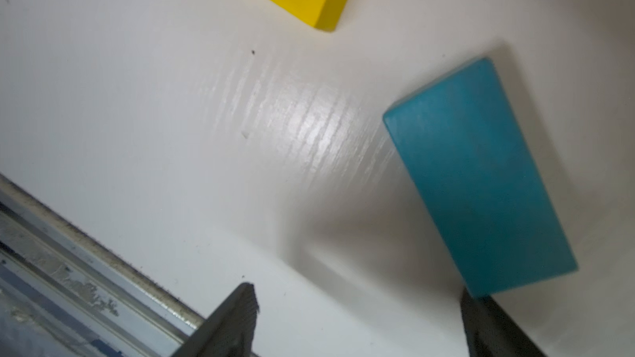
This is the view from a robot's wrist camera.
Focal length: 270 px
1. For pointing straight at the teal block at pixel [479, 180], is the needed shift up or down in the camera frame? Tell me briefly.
I'd say up.
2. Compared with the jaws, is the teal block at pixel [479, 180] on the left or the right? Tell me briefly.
Pretty sure it's right.
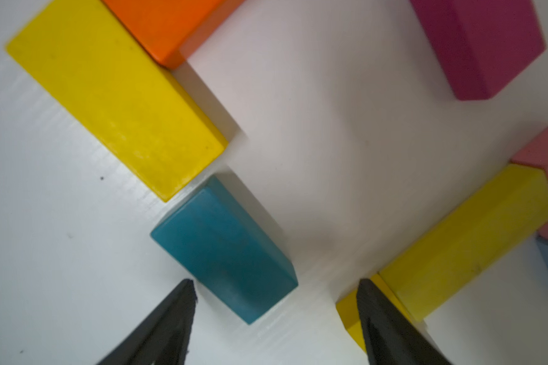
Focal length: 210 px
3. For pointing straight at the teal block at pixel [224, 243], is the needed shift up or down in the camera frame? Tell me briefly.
I'd say up.
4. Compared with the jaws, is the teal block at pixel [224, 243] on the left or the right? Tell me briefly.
Pretty sure it's left.
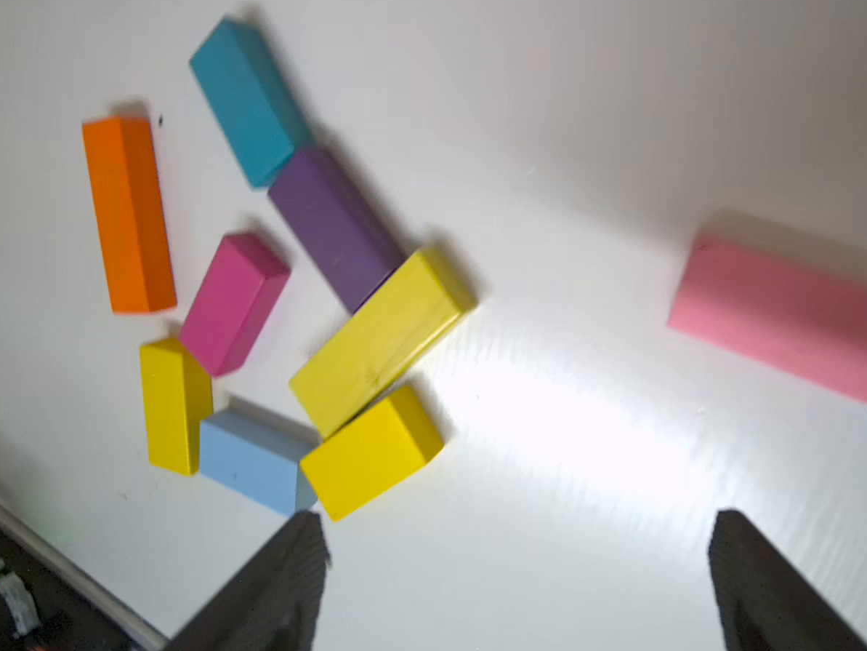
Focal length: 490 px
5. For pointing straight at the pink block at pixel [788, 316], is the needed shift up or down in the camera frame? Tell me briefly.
I'd say up.
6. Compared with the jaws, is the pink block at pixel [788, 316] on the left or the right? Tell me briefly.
Pretty sure it's right.
